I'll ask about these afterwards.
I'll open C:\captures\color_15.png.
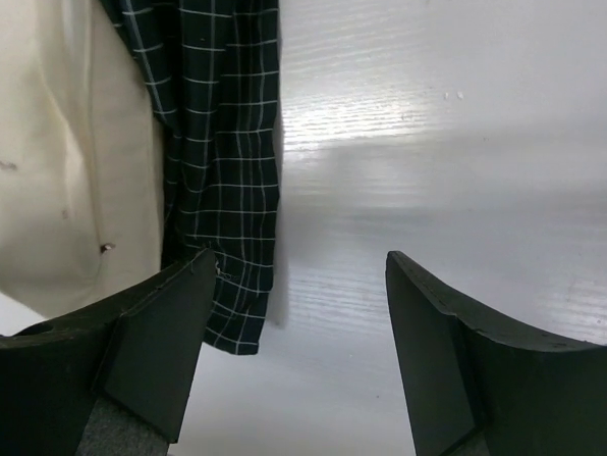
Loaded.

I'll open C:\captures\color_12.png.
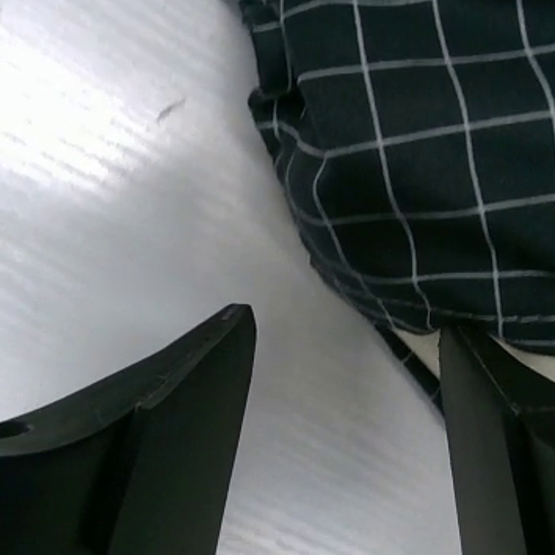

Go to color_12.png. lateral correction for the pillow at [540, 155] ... right
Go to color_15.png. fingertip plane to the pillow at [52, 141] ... 69 mm
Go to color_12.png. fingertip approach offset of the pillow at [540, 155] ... 21 mm
